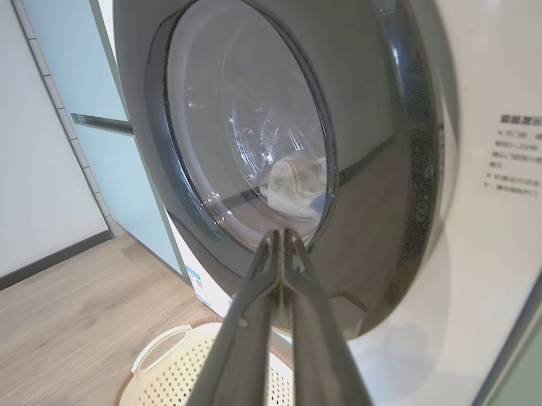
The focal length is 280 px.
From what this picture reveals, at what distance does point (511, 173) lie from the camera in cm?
15.7

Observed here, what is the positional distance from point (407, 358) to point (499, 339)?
0.106 meters

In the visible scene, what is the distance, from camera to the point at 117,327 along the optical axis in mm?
751

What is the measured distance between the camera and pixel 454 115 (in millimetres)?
167

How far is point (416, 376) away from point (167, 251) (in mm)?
637

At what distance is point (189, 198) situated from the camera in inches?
18.80

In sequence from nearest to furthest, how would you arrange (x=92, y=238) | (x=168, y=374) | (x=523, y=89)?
(x=523, y=89) < (x=168, y=374) < (x=92, y=238)

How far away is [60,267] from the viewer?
3.433 ft

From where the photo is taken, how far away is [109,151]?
0.740 meters

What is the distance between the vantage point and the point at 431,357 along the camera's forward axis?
10.26 inches

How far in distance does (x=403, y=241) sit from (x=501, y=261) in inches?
2.97

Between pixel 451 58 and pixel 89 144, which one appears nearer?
pixel 451 58

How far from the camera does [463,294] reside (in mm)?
211

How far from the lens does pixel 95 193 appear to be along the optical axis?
1097 millimetres

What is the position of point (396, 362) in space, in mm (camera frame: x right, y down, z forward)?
(140, 180, 300)

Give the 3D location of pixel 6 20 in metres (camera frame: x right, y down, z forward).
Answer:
(-0.775, -0.535, 0.783)

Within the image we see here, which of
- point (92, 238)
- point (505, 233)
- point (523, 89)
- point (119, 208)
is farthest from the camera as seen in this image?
point (92, 238)

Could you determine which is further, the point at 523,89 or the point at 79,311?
the point at 79,311

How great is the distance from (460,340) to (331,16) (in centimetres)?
27.4

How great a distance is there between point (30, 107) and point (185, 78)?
845 millimetres

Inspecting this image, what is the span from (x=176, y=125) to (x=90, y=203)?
0.883m

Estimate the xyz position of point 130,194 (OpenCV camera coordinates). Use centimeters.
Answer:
(-39.0, -2.4, 77.7)

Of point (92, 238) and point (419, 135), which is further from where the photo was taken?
point (92, 238)
